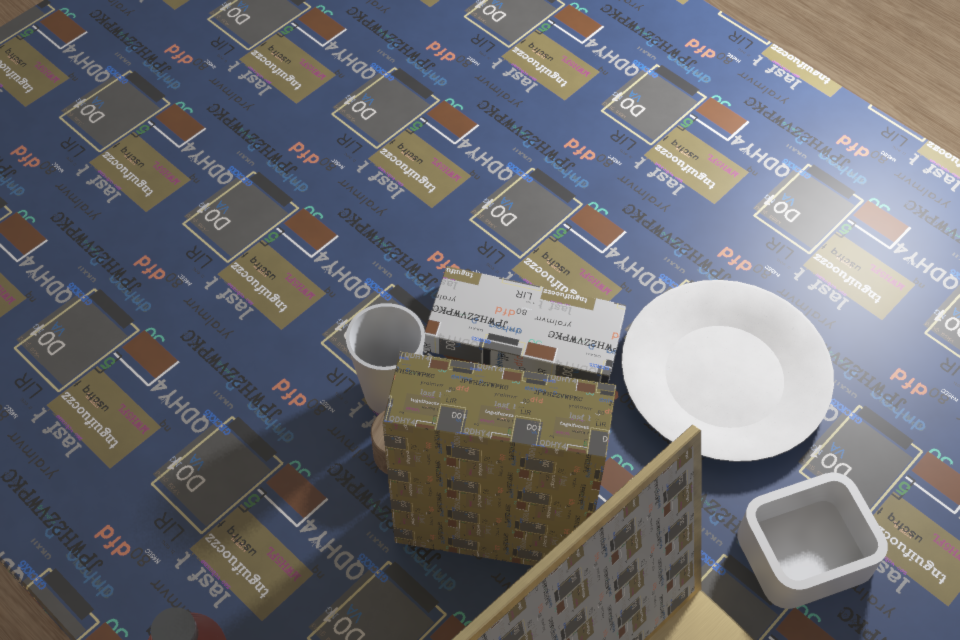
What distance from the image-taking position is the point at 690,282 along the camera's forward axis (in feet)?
4.075

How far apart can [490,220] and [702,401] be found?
276 millimetres

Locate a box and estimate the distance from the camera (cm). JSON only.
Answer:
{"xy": [523, 326], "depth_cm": 117.9}

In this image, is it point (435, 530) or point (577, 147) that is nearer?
point (435, 530)

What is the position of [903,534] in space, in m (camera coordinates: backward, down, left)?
(-1.103, 0.180, -0.355)

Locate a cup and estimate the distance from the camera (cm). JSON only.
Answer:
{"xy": [382, 347], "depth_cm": 115.2}

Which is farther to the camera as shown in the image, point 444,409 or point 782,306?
point 782,306

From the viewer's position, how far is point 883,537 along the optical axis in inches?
41.61

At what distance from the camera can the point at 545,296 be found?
1197mm

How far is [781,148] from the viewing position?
133.4 centimetres

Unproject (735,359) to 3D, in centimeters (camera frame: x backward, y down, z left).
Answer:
(-119.1, 3.6, -23.1)

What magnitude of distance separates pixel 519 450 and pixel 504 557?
0.628ft

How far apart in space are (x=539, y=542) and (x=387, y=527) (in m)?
0.138

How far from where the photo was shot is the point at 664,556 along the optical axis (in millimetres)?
972

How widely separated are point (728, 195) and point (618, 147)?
0.399ft

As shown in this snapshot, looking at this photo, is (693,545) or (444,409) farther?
(693,545)

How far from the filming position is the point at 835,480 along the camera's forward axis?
3.557 ft

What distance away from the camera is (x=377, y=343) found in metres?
1.145

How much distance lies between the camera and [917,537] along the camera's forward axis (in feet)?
3.616
